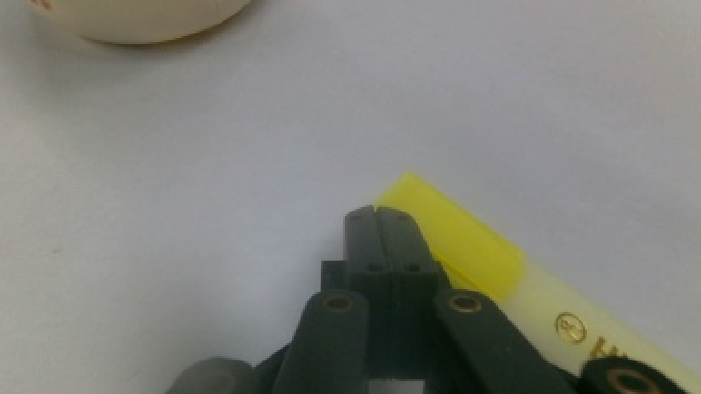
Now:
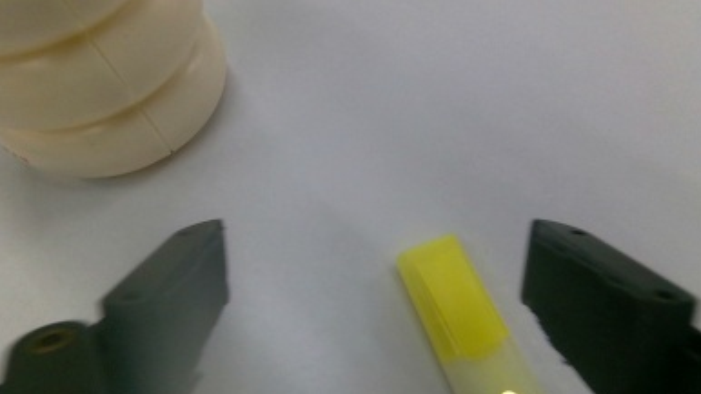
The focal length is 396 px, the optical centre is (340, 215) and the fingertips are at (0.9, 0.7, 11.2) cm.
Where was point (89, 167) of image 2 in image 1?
[127, 23]
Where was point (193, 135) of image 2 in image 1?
[244, 4]
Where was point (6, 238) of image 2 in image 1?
[14, 103]
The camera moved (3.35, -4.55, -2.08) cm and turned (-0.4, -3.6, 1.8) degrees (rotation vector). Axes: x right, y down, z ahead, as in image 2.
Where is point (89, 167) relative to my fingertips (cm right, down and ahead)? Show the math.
Same point in image 1: (127, 23)
Lens distortion: small
Corrected for the turn = (127, 23) rotated by (0.4, 3.6, -1.8) degrees = (152, 32)
Shift in y = 32 - 167 = -135 px
Pixels from centre = 32 - 215 = -183 px
Depth = (focal length * move down - pixels from centre * move ahead) / shift = (396 * (-4.55) - (-183) * (-2.08)) / (-135) = (-1801.8 - 380.64) / (-135) = -2182.44 / (-135) = 16.2 cm
Right of the camera = (x - centre x) * depth / focal length = (89 - 340) * 16.2 / 396 = -10.3 cm
Down from the camera = (y - centre y) * depth / focal length = (167 - 215) * 16.2 / 396 = -2.0 cm
From the fingertips = (right, down, depth) - fingertips = (-10.3, -2.0, 16.2) - (0.9, 0.7, 11.2) = (-11.2, -2.7, 5.0) cm
Would closing now pinch that exact spot? no
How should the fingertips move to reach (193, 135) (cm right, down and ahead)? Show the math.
Same point in image 1: (244, 4)
Lens distortion: small
Corrected for the turn = (244, 4) rotated by (0.4, 3.6, -1.8) degrees = (263, 6)
Shift in y = 6 - 135 = -129 px
Pixels from centre = 6 - 215 = -209 px
Depth = (focal length * move down - pixels from centre * move ahead) / shift = (396 * (-4.55) - (-209) * (-2.08)) / (-129) = (-1801.8 - 434.72) / (-129) = -2236.52 / (-129) = 17.3 cm
Right of the camera = (x - centre x) * depth / focal length = (193 - 340) * 17.3 / 396 = -6.4 cm
Down from the camera = (y - centre y) * depth / focal length = (135 - 215) * 17.3 / 396 = -3.5 cm
From the fingertips = (right, down, depth) - fingertips = (-6.4, -3.5, 17.3) - (0.9, 0.7, 11.2) = (-7.3, -4.2, 6.1) cm
Would closing now pinch that exact spot? no
